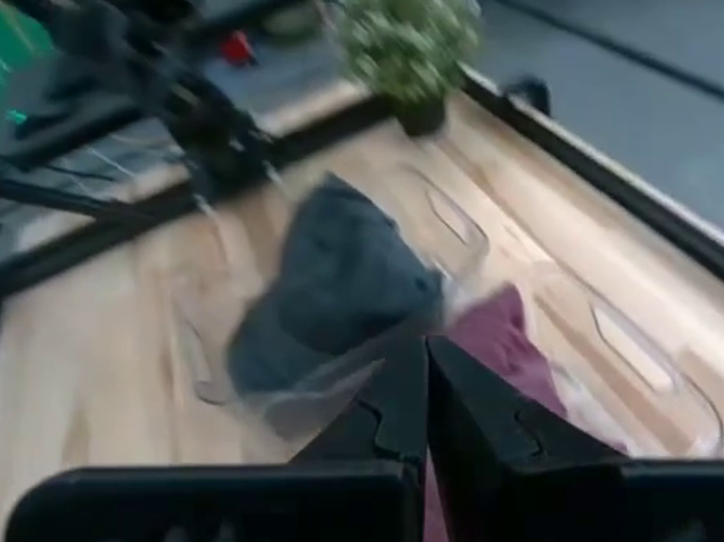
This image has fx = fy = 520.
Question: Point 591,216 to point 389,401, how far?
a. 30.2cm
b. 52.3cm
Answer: b.

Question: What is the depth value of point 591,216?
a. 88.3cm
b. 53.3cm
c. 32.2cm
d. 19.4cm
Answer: b.

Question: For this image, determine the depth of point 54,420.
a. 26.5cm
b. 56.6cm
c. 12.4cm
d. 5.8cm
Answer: b.

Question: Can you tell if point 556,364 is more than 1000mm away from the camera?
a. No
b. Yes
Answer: a.

